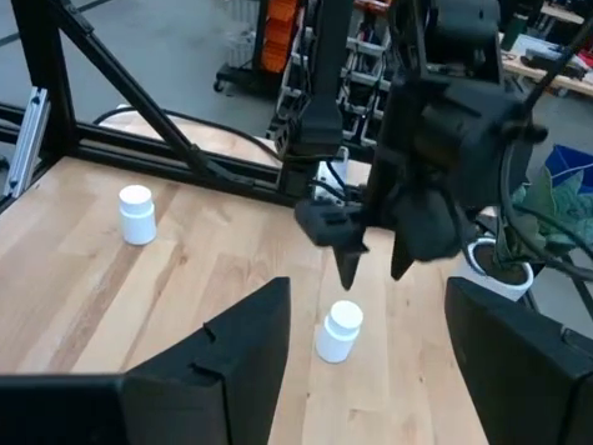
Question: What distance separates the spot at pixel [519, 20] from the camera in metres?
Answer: 2.012

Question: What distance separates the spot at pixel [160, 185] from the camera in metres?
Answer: 0.640

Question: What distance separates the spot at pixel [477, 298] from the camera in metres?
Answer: 0.086

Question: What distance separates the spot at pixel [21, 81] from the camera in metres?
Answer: 2.451

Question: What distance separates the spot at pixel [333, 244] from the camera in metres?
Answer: 0.338

